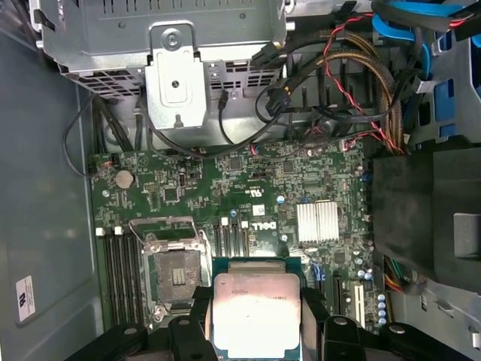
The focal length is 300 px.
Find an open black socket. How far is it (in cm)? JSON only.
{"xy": [174, 266], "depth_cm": 33.2}
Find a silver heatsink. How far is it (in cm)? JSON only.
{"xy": [317, 221], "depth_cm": 32.6}
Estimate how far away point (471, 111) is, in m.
0.205
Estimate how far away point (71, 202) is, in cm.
29.6
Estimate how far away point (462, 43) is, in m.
0.209
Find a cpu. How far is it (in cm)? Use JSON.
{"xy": [255, 310], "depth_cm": 14.1}
